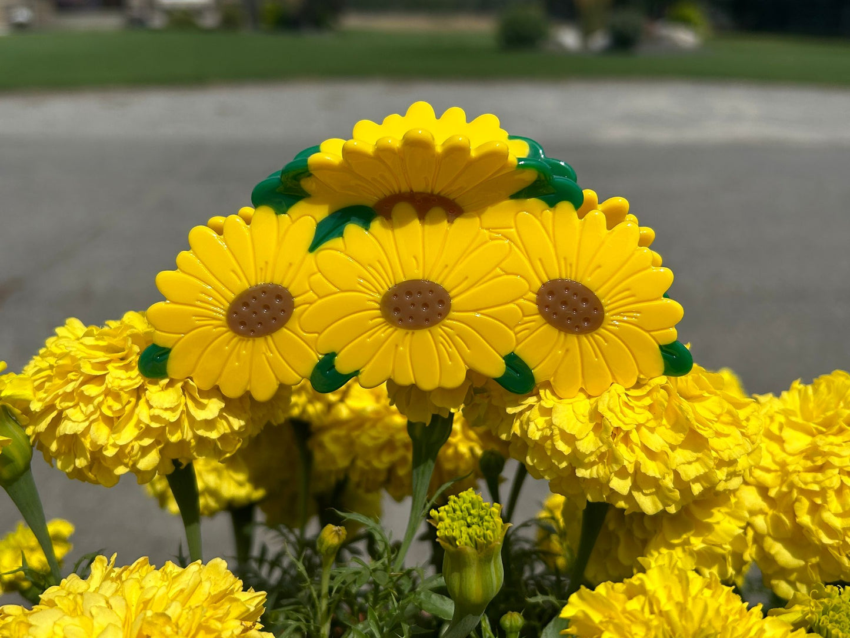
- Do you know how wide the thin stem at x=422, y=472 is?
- 0.5 cm
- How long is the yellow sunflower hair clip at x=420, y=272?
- 13.1 cm
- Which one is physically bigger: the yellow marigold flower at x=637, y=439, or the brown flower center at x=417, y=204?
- the yellow marigold flower
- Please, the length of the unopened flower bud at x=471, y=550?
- 2.8 cm
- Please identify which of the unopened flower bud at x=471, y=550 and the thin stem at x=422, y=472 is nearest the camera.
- the unopened flower bud
